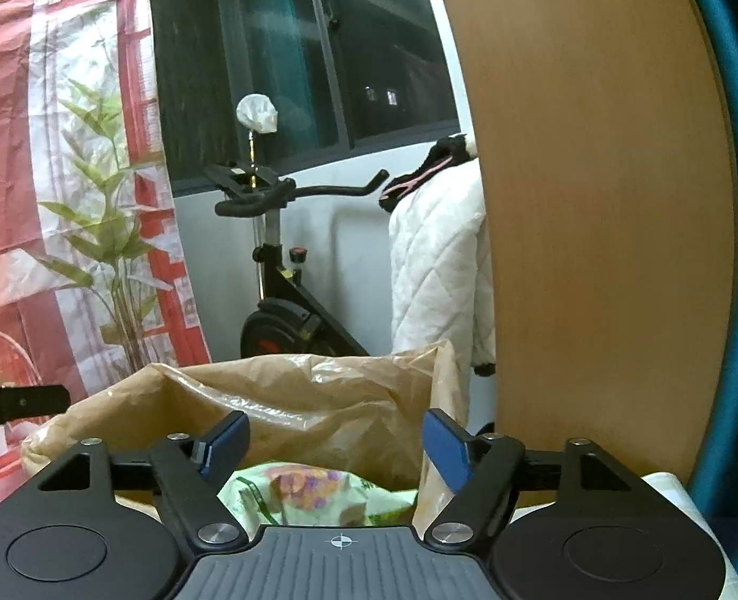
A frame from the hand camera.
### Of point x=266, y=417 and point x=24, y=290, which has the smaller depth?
point x=266, y=417

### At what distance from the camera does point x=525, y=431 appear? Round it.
21 inches

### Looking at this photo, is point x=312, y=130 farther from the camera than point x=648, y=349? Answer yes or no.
yes

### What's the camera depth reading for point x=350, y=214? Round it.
53 inches

